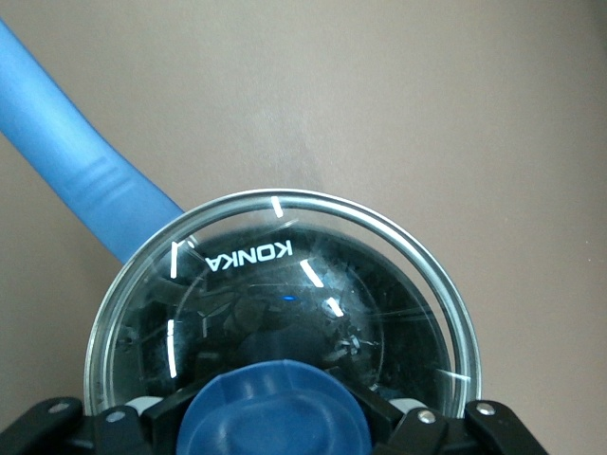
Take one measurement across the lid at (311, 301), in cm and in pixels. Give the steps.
Physical span ≈ 16.5 cm
Edge pixels: (103, 300), (462, 303)
Span in pixels = √((462 - 103)² + (303 - 300)²) = 359 px
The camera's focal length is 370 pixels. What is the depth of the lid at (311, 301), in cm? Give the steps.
Depth = focal length × physical span / span in pixels = 370 × 16.5 / 359 = 17.0 cm
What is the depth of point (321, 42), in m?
0.26
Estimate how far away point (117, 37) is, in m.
0.25
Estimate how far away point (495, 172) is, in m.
0.27
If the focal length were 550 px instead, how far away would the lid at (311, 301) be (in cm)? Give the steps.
Depth = focal length × physical span / span in pixels = 550 × 16.5 / 359 = 25.3 cm
